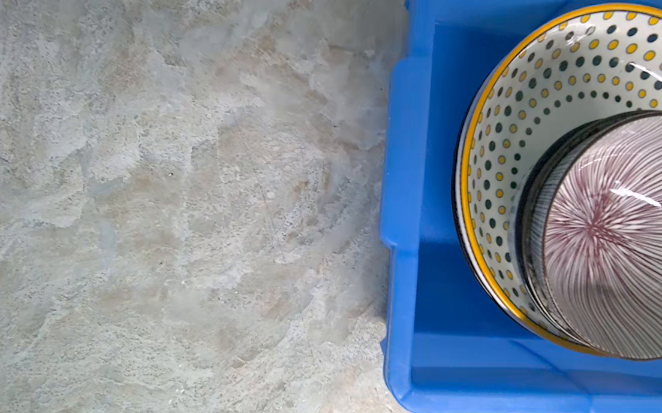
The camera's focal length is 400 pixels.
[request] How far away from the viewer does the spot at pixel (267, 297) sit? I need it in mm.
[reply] About 293mm.
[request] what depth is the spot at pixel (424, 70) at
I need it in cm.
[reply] Roughly 20.0cm from the viewpoint.
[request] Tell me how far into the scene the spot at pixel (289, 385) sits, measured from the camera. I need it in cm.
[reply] The spot at pixel (289, 385) sits about 29.1cm away.
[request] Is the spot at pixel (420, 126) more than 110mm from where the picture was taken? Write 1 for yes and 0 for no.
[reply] 1
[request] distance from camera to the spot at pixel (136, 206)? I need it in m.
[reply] The camera is 0.292m from the spot at pixel (136, 206).
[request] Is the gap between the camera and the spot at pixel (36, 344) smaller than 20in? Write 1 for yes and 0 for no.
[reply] 1
